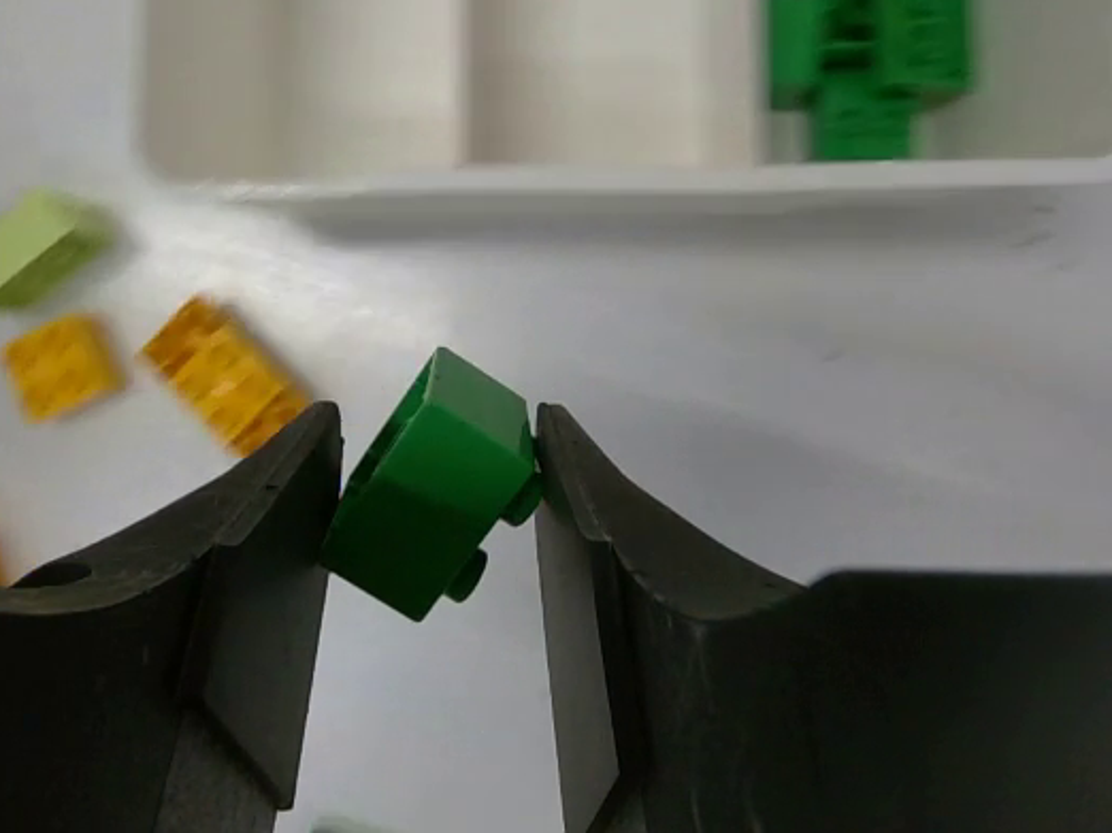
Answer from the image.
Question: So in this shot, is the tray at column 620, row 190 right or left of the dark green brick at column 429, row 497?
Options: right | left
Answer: right

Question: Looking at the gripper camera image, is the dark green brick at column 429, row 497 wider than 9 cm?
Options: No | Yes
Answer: No

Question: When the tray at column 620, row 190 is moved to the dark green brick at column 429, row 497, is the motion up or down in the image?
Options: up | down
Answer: down

